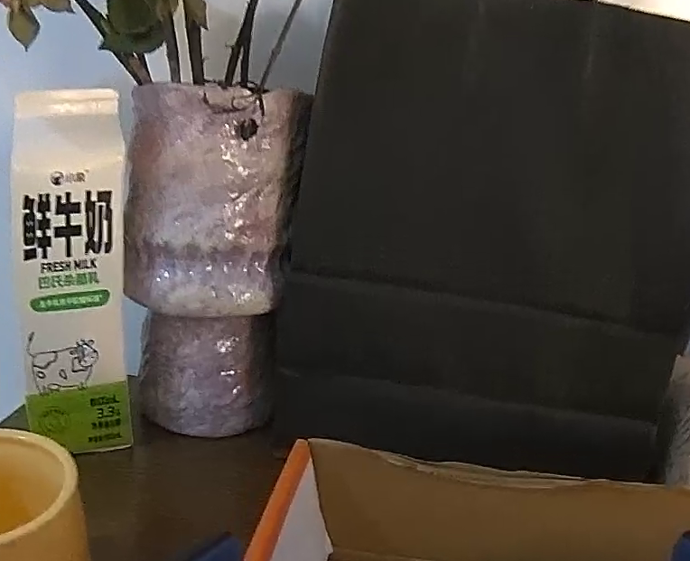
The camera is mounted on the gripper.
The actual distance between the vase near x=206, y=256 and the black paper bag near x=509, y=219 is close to 191 mm.
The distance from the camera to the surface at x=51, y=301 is 396 mm.
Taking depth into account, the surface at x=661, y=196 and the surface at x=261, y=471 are 311 mm apart.
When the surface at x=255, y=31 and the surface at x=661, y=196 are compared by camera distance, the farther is the surface at x=255, y=31.
